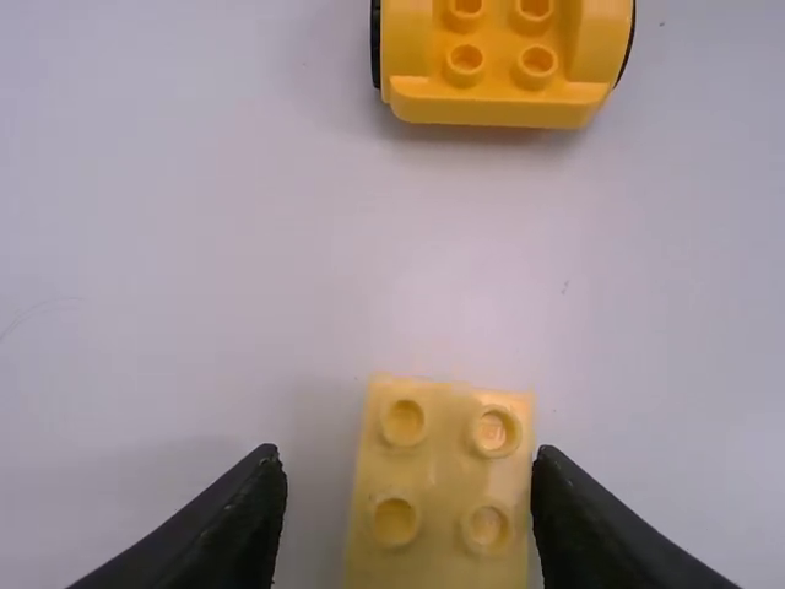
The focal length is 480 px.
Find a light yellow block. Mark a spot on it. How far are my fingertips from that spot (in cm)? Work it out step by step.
Where the fingertips would meet: pixel (405, 473), depth ≈ 9.5 cm
Light yellow block: pixel (439, 502), depth ≈ 8.5 cm
Ahead = object depth - fingertip depth = 8.5 - 9.5 = -1.0 cm
Right of the fingertips ≈ 0.6 cm
Down from the fingertips ≈ 0.2 cm
Distance = sqrt(ahead^2 + right^2 + down^2) = sqrt((-1.0)^2 + 0.6^2 + 0.2^2) = 1.2 cm
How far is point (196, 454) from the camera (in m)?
0.106
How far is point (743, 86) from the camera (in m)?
0.133
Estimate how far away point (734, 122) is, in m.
0.130
